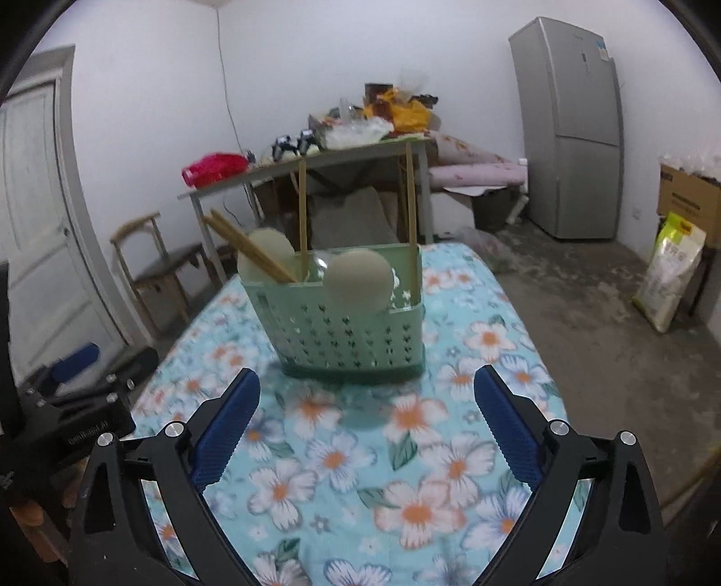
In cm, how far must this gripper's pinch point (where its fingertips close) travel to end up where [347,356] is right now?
16.7

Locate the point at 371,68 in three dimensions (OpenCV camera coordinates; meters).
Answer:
(0.021, -1.764, 1.609)

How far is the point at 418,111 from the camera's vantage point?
4.882 feet

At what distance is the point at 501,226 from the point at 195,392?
212.4 cm

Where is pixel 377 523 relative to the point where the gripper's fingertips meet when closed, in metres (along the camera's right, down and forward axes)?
(0.006, 0.146, 0.039)

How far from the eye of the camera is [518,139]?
1.73 metres

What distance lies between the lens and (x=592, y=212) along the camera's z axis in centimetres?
141.0

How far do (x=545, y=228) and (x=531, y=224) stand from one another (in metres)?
0.23

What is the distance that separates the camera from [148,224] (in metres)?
1.28

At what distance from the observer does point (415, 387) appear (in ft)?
0.94

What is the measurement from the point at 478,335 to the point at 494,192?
1760 mm

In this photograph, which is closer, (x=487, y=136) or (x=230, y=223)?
(x=230, y=223)

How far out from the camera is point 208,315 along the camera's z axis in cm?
48.8

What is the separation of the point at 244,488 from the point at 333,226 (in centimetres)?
141.7

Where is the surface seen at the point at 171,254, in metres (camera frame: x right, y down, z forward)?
(-1.198, -0.254, 1.357)

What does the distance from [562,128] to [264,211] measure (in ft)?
6.92

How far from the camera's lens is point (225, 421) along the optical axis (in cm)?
7.7

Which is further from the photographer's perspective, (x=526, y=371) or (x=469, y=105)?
(x=469, y=105)

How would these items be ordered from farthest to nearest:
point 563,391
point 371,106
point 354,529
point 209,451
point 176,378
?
point 371,106 > point 563,391 > point 176,378 > point 354,529 > point 209,451

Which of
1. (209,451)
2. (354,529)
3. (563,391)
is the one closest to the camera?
(209,451)

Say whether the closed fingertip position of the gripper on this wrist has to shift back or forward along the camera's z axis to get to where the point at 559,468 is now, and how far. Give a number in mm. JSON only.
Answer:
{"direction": "back", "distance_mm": 82}

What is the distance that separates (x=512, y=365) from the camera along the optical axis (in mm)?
278

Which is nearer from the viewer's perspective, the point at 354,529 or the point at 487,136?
the point at 354,529

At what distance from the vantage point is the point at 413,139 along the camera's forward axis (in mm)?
861

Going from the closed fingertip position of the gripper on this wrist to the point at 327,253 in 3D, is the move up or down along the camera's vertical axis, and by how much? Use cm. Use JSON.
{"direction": "up", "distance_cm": 8.1}

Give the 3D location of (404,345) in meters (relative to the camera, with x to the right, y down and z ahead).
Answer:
(0.037, 0.050, 0.279)

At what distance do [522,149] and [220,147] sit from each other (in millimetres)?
2528
